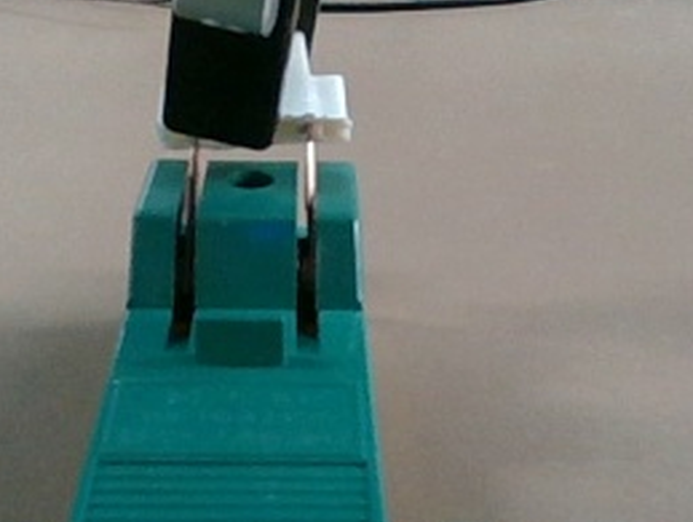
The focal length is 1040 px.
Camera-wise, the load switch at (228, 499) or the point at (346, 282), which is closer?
It's the load switch at (228, 499).
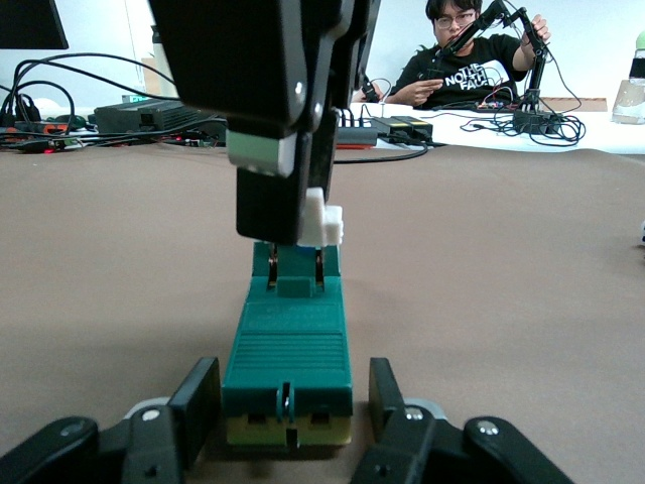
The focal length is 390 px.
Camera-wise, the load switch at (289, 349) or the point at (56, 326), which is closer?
It's the load switch at (289, 349).
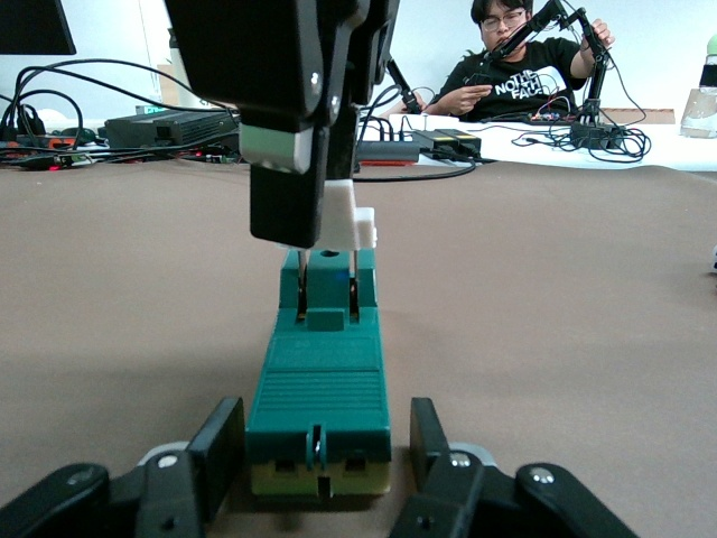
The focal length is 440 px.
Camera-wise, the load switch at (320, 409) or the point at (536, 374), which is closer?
It's the load switch at (320, 409).
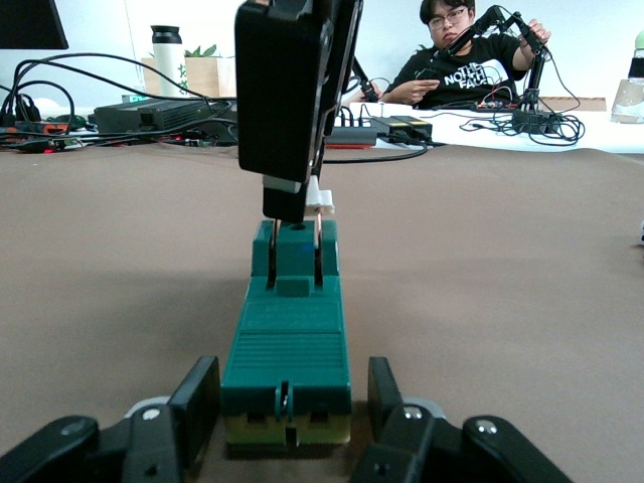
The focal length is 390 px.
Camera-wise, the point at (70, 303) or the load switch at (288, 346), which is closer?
It's the load switch at (288, 346).
